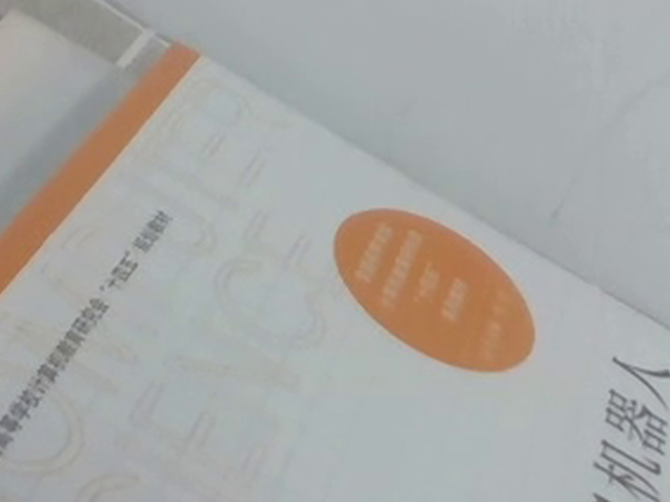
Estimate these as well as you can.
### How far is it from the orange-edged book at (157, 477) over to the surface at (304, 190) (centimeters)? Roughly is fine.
11

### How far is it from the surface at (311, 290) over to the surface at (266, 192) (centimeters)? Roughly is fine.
3

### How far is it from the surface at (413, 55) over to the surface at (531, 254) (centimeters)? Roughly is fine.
8

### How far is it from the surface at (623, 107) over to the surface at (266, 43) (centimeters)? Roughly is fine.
10

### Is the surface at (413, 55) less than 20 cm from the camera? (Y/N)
N

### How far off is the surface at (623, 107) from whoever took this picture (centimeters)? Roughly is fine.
41

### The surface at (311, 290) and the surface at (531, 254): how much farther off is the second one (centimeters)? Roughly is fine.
5

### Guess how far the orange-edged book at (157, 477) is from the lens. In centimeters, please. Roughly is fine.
24

